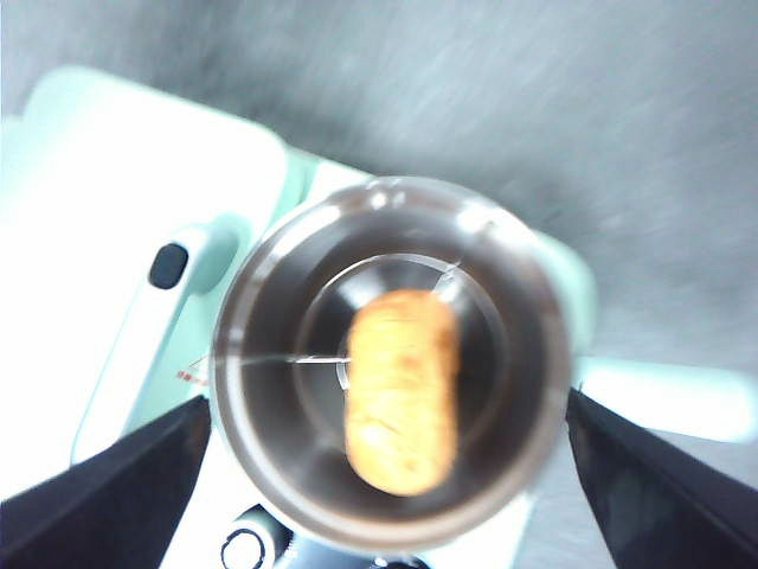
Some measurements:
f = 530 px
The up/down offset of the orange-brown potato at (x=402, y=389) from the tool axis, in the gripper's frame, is 5 cm down.
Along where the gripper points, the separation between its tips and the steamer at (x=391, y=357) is 9 cm.
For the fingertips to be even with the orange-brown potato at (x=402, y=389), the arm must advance 8 cm.
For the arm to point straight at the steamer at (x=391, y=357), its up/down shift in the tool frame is 4 cm down.
